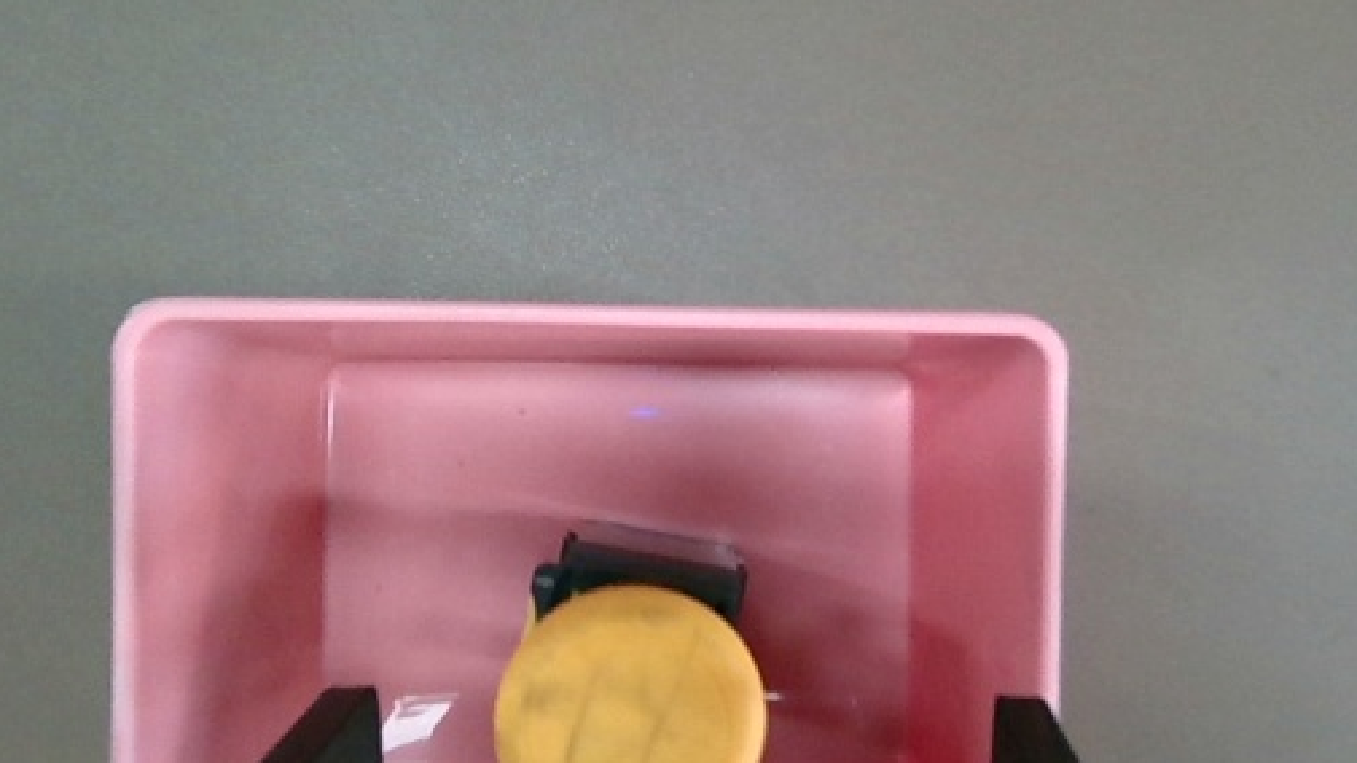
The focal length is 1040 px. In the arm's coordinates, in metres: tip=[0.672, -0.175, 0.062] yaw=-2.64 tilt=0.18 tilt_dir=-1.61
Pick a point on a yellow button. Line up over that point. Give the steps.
Yellow button: pixel (630, 702)
Going straight down, the gripper lands at: (696, 721)
Offset right in the image: about -0.010 m
Offset up in the image: about 0.008 m
Image right, in the arm's axes = (cos(yaw), sin(yaw)) = (cos(-2.64), sin(-2.64)) = (-0.877, -0.481)
Image up, in the arm's axes = (-sin(yaw), cos(yaw)) = (0.481, -0.877)
Move = offset right * image right + offset up * image up = -0.010 * (-0.877, -0.481) + 0.008 * (0.481, -0.877) = (0.013, -0.002) m
Target = tip + move = (0.672, -0.175) + (0.013, -0.002) = (0.685, -0.177) m
Distance to move = sqrt(0.013^2 + (-0.002)^2) = 0.013 m
Lined up before the move (within 0.02 m)? 0.013 < 0.02, so yes
